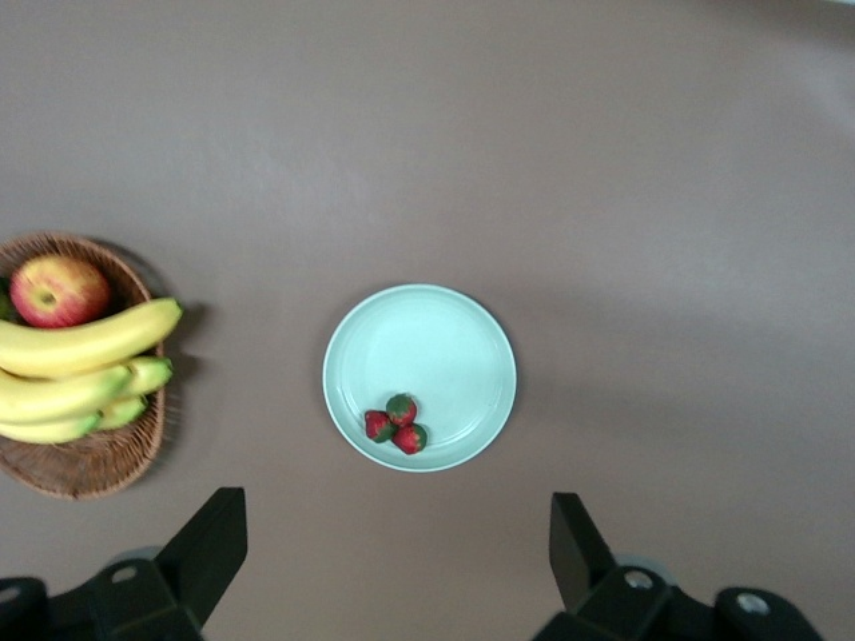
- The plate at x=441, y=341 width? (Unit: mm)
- 199 mm
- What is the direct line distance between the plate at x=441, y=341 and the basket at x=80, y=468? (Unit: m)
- 0.417 m
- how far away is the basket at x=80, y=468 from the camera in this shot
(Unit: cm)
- 55.9 cm
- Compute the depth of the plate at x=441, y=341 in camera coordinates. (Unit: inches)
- 21.5 in
